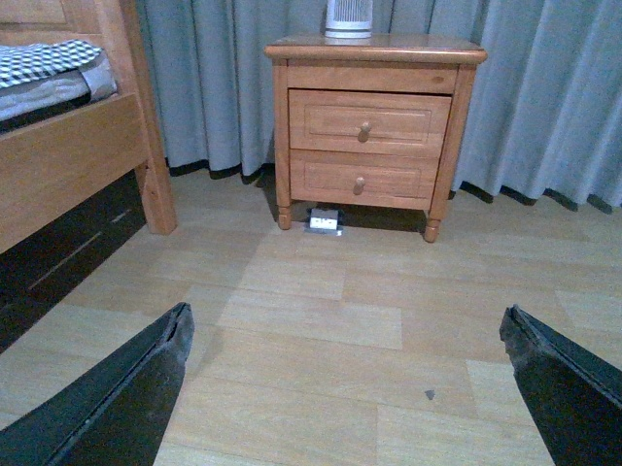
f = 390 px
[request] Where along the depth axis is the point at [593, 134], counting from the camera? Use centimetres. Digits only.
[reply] 114.1
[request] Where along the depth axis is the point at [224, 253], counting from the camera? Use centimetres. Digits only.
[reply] 103.9
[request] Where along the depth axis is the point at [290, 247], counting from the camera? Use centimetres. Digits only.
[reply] 106.8
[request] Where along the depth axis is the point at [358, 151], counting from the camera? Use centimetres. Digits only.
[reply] 97.1
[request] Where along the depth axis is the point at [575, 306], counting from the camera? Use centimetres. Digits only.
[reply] 87.0
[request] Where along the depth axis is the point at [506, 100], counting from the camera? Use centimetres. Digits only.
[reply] 112.3
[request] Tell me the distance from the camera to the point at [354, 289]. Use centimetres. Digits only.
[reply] 91.4
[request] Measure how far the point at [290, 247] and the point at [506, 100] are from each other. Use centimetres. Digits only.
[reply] 76.2
